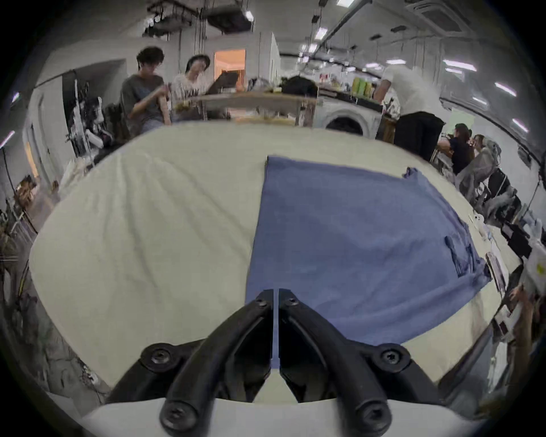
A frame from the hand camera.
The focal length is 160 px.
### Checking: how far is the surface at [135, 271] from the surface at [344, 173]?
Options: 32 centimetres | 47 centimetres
47 centimetres

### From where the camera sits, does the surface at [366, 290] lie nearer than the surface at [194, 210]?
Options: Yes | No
Yes

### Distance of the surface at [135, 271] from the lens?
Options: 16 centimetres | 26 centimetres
16 centimetres

